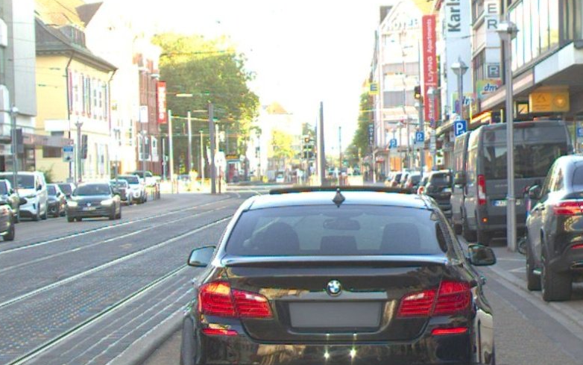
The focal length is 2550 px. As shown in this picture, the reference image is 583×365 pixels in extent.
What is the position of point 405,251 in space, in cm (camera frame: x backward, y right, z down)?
(-1414, 63, 38)

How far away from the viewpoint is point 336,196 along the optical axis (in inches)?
613

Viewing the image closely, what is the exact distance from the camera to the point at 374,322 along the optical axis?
13.9 meters

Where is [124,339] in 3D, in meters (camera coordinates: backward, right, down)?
(-22.89, -1.49, 1.39)

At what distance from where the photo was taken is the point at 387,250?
1398 centimetres

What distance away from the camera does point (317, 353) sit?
13923mm

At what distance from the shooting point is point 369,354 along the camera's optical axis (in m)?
13.9

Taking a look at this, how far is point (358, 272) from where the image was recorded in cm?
1402

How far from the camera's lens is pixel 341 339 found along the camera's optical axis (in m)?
14.0

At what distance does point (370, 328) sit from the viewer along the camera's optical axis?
13974 mm

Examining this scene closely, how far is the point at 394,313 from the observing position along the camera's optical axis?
1394 centimetres

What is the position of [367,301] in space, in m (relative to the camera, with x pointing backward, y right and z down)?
(-14.02, 0.42, 0.65)
